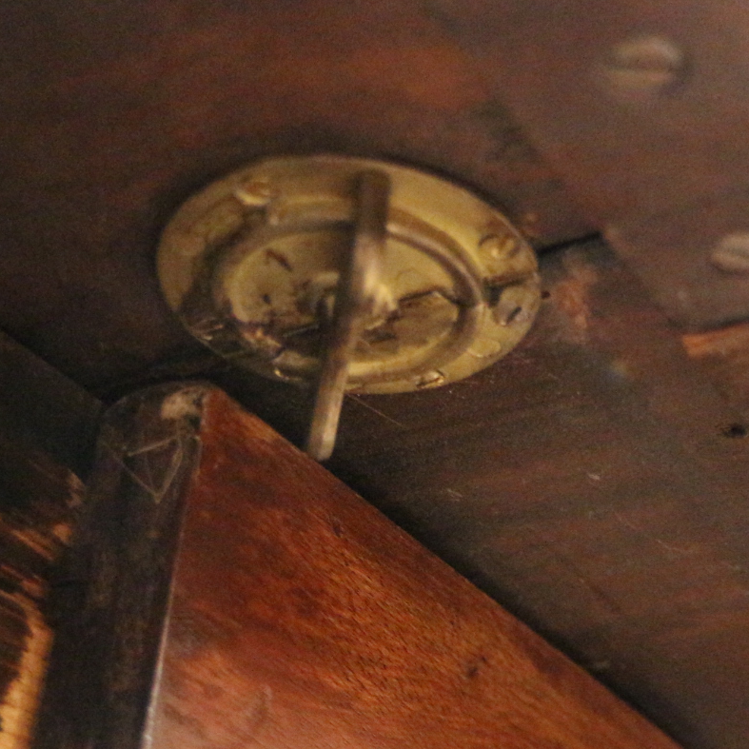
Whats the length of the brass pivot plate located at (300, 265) Roughly 6.9 cm.
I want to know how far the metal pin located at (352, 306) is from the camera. 31.2 cm from the camera.
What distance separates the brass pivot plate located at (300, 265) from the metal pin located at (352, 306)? It's about 1.9 cm.
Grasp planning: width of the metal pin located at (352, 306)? It measures about 0.6 cm.
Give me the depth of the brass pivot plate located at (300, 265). Approximately 32.5 cm.
